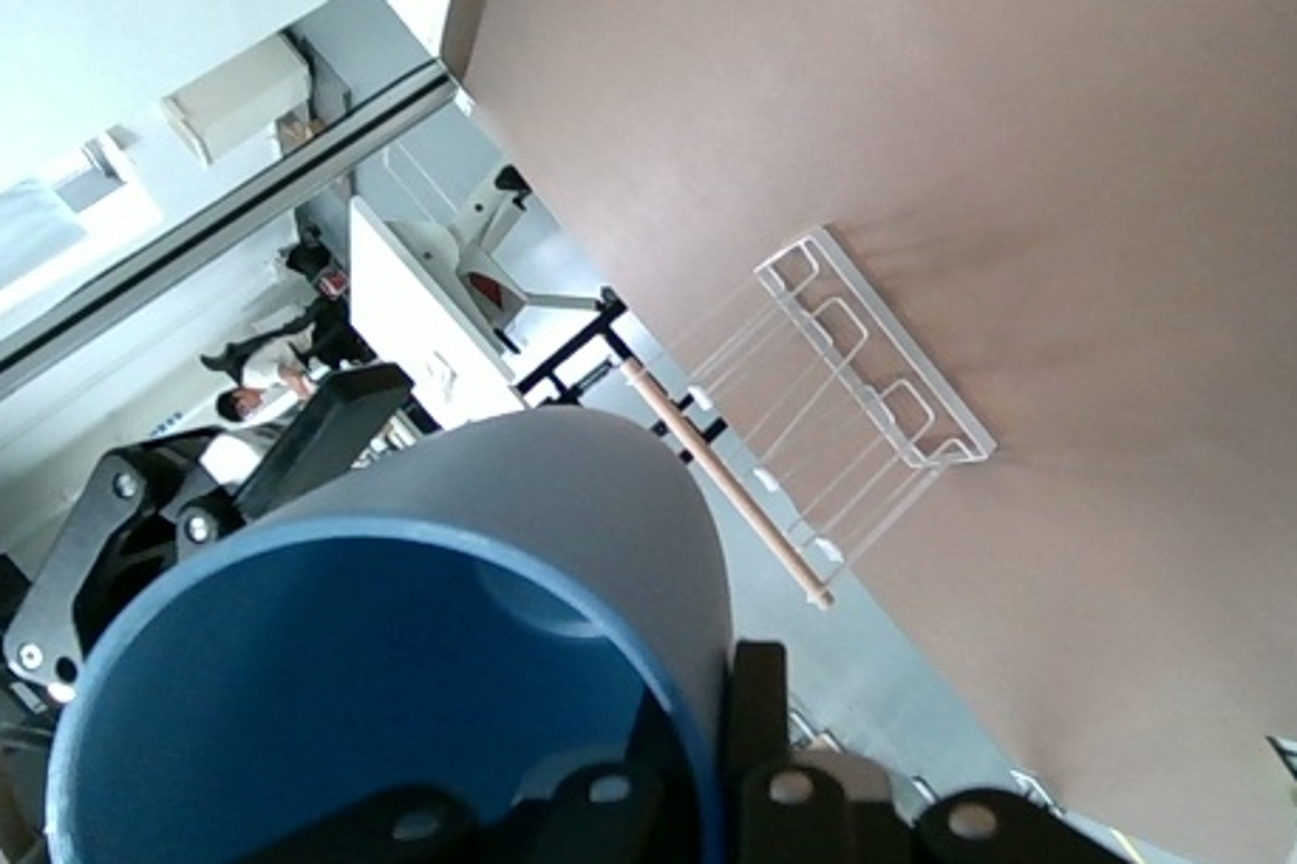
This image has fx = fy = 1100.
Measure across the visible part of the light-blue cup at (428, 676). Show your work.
True size ≈ 7.8 cm
Opposite edges: (92, 653), (721, 697)
Apparent size = √((721 - 92)² + (697 - 653)²) = 631 px
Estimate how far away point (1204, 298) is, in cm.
59.0
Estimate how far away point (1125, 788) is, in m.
1.187
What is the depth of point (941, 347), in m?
0.833
